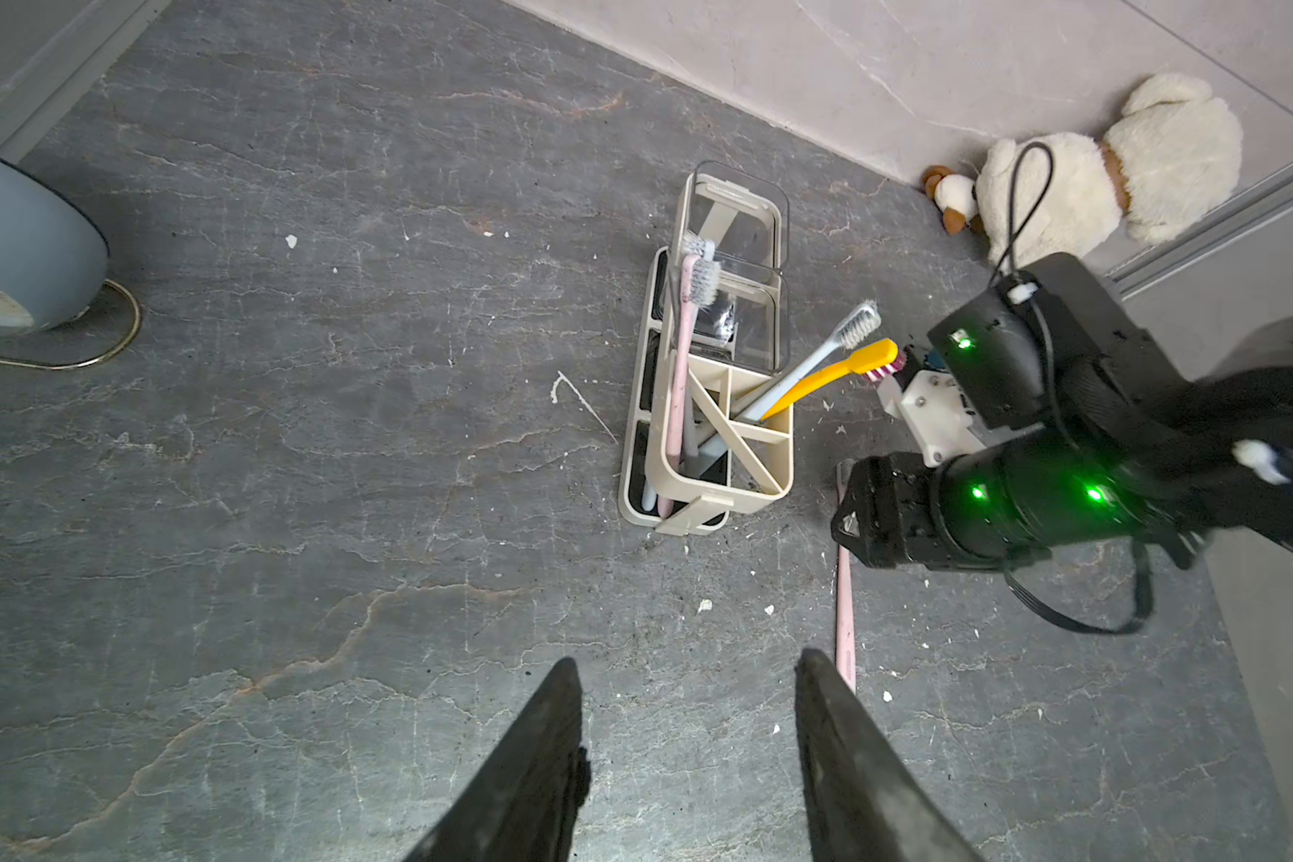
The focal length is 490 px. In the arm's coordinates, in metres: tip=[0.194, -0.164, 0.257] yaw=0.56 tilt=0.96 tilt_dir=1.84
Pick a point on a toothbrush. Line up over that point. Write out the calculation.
Toothbrush: pixel (876, 362)
Spot straight below the gripper: (540, 667)
Gap right in the image ≈ 0.128 m
Gap up in the image ≈ 0.132 m
Image right, in the arm's axes = (cos(yaw), sin(yaw)) = (cos(0.56), sin(0.56)) = (0.847, 0.531)
Image up, in the arm's axes = (-sin(yaw), cos(yaw)) = (-0.531, 0.847)
Move = gap right × image right + gap up × image up = 0.128 × (0.847, 0.531) + 0.132 × (-0.531, 0.847) = (0.038, 0.180) m
Goal = tip + move = (0.194, -0.164) + (0.038, 0.180) = (0.232, 0.016) m
Distance to move = √(0.038² + 0.180²) = 0.184 m
Lined up already (within 0.02 m)? 0.184 ≥ 0.02, so no
